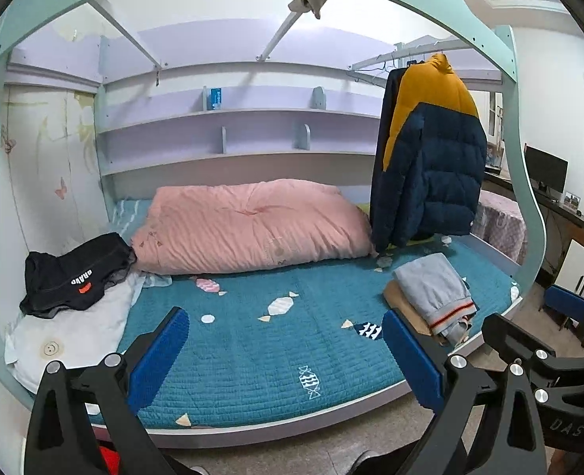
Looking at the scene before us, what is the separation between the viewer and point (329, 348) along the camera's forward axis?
0.604 m

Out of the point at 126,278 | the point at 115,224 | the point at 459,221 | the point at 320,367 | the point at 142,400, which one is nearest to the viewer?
the point at 142,400

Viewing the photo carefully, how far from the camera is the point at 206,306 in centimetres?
73.7

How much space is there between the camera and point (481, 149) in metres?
0.749

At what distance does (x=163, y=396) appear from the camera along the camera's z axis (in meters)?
0.419

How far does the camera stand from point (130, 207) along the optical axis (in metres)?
1.171

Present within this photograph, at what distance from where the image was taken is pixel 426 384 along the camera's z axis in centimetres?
6.9

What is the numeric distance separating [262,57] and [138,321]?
4.480ft

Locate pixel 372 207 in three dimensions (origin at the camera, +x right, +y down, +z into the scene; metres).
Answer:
(0.335, -0.125, 0.968)

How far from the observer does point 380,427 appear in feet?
2.250

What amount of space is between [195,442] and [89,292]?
55.2 centimetres

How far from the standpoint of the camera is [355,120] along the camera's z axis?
137.5 centimetres

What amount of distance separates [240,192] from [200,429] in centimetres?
95.4

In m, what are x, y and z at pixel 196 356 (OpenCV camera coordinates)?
(-0.252, 0.315, 0.551)

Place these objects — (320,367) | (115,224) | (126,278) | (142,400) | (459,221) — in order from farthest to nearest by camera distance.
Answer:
(115,224) > (459,221) > (126,278) > (320,367) > (142,400)

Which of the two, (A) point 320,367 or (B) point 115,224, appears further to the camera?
(B) point 115,224

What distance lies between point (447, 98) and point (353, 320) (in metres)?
0.891

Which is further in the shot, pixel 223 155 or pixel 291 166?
pixel 291 166

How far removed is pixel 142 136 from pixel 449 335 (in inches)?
63.86

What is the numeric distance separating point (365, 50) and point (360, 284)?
1458 mm

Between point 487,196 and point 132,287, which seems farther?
point 487,196

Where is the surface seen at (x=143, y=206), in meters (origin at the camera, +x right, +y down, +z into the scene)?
(-0.840, -0.179, 1.190)

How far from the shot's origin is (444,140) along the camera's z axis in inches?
29.66
